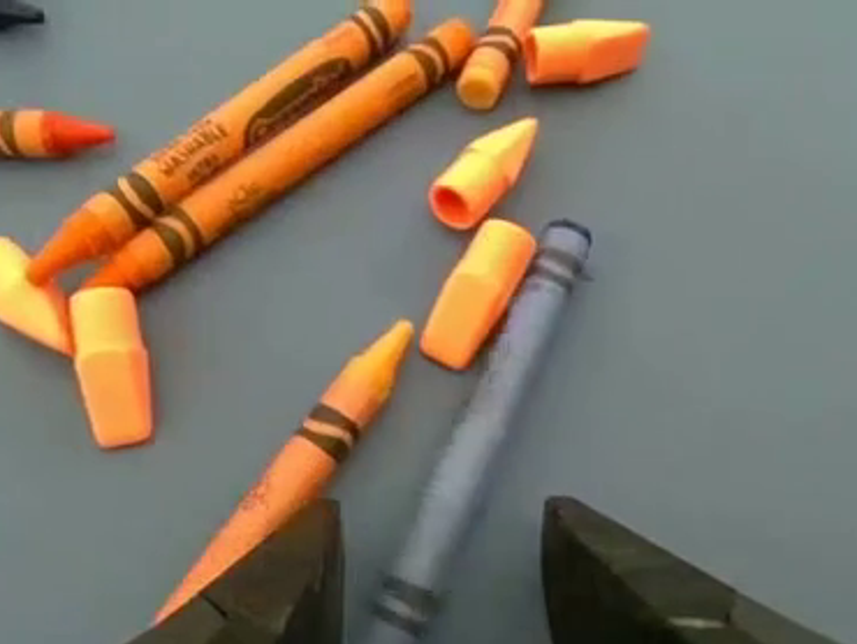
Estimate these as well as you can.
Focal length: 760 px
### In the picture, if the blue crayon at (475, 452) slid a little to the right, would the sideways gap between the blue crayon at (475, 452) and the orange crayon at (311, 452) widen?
yes

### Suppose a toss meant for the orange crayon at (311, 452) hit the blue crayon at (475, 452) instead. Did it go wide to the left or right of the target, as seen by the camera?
right

